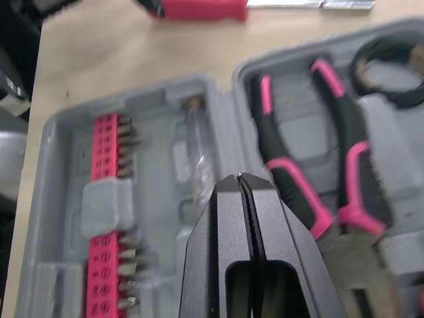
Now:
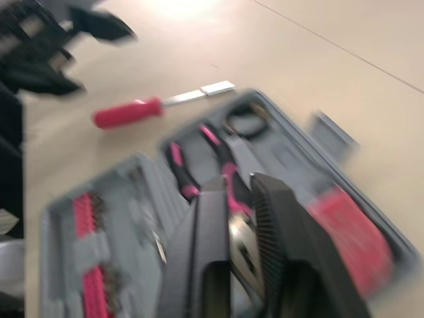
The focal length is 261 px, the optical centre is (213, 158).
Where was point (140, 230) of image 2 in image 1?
[184, 197]
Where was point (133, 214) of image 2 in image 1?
[178, 167]
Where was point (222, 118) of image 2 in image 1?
[351, 53]
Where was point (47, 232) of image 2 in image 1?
[51, 155]
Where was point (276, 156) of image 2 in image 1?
out of view
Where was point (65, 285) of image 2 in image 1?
[64, 237]
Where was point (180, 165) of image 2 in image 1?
[269, 116]
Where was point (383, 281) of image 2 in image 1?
out of view
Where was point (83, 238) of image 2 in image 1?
[99, 181]
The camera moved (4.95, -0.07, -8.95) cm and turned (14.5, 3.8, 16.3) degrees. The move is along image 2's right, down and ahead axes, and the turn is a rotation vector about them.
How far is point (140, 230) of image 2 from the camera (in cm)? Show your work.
Same point in image 1: (184, 197)
Lens distortion: small
Without the rotation = (184, 197) rotated by (-14.5, -3.8, -16.3) degrees = (187, 279)
Disparity in y = 279 - 230 = 49 px
Pixels from centre = 279 - 158 = 121 px
Depth = (focal length * move down - pixels from centre * move ahead) / disparity = (261 * (-0.07) - 121 * (-8.95)) / 49 = (-18.27 - (-1082.95)) / 49 = 1064.68 / 49 = 21.7 cm
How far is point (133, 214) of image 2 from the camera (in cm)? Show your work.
Same point in image 1: (178, 167)
Lens distortion: small
Without the rotation = (178, 167) rotated by (-14.5, -3.8, -16.3) degrees = (172, 248)
Disparity in x = 172 - 133 = 39 px
Pixels from centre = 172 - 213 = -41 px
Depth = (focal length * move right - pixels from centre * move ahead) / disparity = (261 * 4.95 - (-41) * (-8.95)) / 39 = (1291.95 - 366.95) / 39 = 925 / 39 = 23.7 cm
